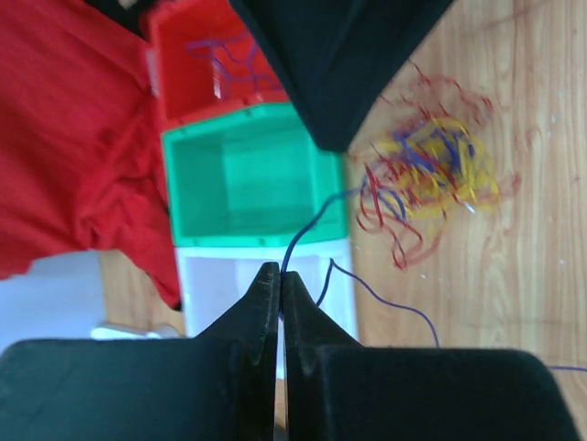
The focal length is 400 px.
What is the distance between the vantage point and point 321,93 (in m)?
0.14

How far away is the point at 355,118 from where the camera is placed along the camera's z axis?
0.15 meters

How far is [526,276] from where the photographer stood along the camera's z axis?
0.993 ft

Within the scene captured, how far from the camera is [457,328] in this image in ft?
1.11

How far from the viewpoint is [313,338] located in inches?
3.17

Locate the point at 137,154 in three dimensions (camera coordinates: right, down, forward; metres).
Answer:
(-0.207, -0.087, 0.517)

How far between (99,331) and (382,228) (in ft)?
1.78

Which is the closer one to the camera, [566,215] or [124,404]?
[124,404]

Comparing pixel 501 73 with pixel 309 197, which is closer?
pixel 501 73

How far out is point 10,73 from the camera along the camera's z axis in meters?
0.40

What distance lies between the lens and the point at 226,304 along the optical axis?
464 mm

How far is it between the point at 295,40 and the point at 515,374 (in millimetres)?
111

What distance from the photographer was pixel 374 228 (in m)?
0.37

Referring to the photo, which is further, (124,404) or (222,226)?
(222,226)

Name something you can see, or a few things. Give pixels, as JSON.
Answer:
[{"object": "thin purple cable", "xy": [315, 220]}]

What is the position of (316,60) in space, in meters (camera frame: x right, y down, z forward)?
(0.007, -0.051, 0.126)

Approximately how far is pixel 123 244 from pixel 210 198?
190 millimetres

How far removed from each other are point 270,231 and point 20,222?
0.36 meters
